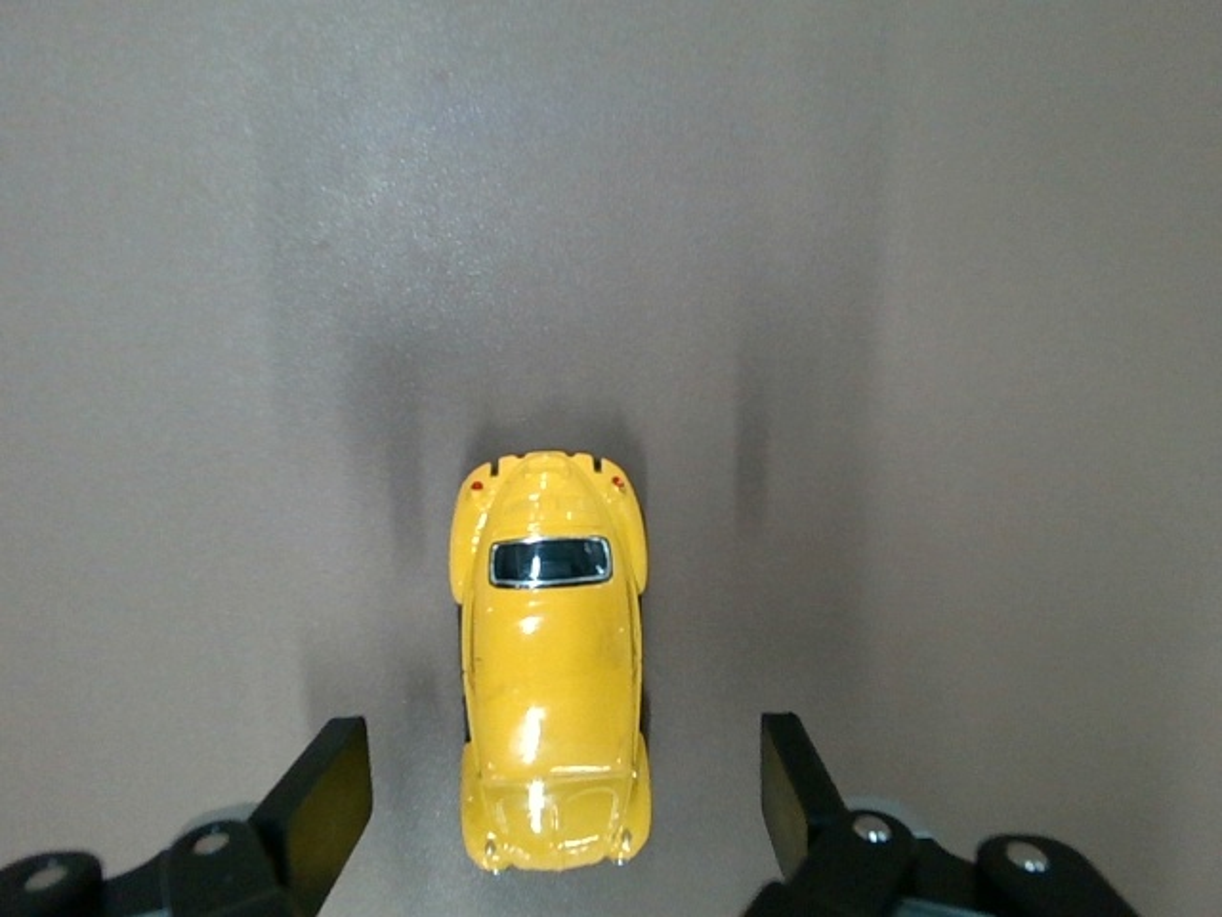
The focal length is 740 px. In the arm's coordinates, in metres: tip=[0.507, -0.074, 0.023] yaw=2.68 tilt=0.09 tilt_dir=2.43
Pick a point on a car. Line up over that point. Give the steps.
Car: at (550, 658)
Where the gripper would land: (566, 726)
Offset right in the image ≈ -0.003 m
Offset up in the image ≈ 0.017 m
Image right, in the arm's axes = (cos(yaw), sin(yaw)) = (cos(2.68), sin(2.68)) = (-0.895, 0.445)
Image up, in the arm's axes = (-sin(yaw), cos(yaw)) = (-0.445, -0.895)
Move = offset right · image right + offset up · image up = -0.003 · (-0.895, 0.445) + 0.017 · (-0.445, -0.895) = (-0.005, -0.017) m
Goal = tip + move = (0.507, -0.074) + (-0.005, -0.017) = (0.502, -0.091) m
Length of the move = √((-0.005)² + (-0.017)²) = 0.018 m
Lined up before the move (within 0.02 m)? 0.018 < 0.02, so yes
